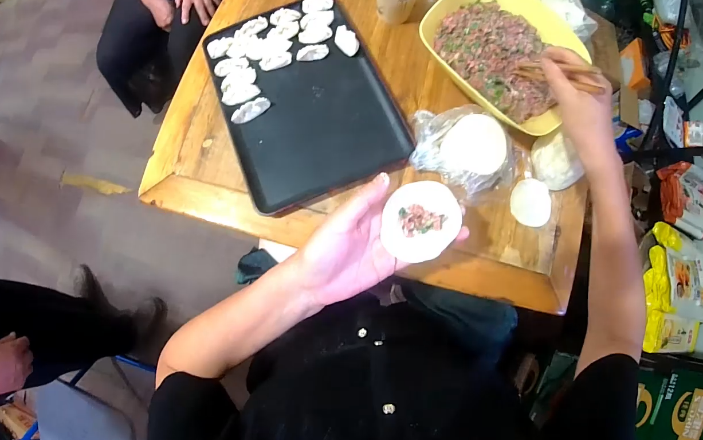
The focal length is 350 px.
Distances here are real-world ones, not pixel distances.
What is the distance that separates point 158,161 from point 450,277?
44.8cm

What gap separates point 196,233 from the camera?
3.604 ft

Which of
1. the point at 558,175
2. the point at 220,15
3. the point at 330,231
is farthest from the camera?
the point at 220,15

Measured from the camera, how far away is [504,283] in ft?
1.489

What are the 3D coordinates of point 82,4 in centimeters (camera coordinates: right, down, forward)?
(-169.0, -139.1, 142.0)

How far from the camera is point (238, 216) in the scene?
1.490 ft

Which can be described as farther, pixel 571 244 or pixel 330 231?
pixel 571 244

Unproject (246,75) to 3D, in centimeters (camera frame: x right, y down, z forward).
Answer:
(-15.2, -21.2, 46.9)

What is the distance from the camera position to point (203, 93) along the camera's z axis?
477 millimetres

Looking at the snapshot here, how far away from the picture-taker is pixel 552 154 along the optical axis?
0.433 meters

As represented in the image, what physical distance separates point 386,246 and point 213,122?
12.79 inches

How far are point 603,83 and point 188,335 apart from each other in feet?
1.692

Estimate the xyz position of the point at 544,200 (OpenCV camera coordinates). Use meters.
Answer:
(0.285, -0.030, 0.463)

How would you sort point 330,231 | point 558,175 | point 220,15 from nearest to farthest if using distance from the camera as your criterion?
point 330,231 → point 558,175 → point 220,15

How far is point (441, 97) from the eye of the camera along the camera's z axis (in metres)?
0.485

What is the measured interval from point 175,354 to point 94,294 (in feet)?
3.330

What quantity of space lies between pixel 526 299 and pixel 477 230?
4.97 inches

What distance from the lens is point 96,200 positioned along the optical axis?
1108 mm

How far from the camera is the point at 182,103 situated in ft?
1.565

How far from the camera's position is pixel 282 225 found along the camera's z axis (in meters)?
0.455

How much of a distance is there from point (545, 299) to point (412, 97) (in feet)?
1.165
